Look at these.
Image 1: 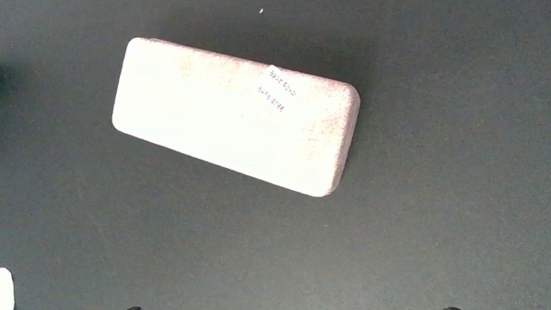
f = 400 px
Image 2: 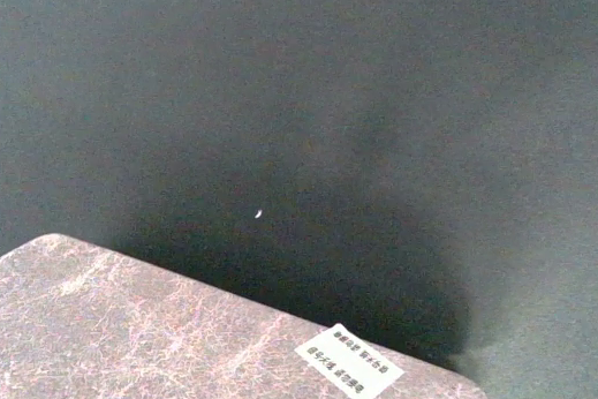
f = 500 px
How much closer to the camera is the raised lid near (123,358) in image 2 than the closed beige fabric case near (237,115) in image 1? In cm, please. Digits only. 11.0
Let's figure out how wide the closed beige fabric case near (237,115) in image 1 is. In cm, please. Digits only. 6.6
